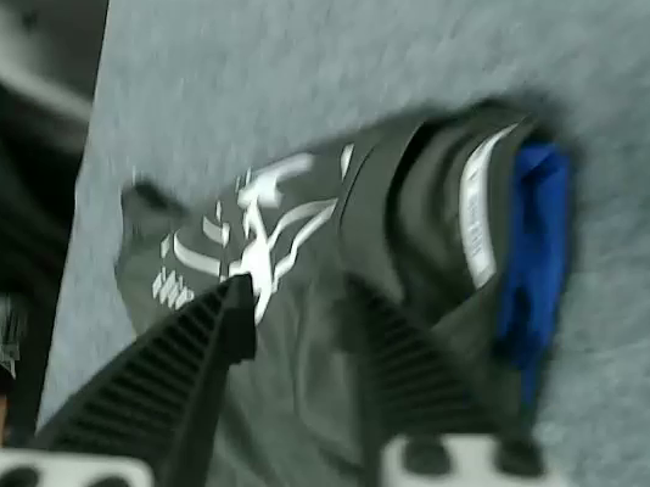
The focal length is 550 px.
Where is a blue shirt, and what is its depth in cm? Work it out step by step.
Pixel: (537, 244)
Endpoints: (521, 401), (550, 142)
Size in pixels = √((550 - 521)² + (401 - 142)²) = 261 px
Physical size ≈ 11.6 cm
Distance = focal length × physical size / size in pixels = 550 × 11.6 / 261 = 24.4 cm
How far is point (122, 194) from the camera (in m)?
0.432
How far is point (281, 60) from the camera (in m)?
0.377
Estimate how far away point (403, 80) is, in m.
0.323
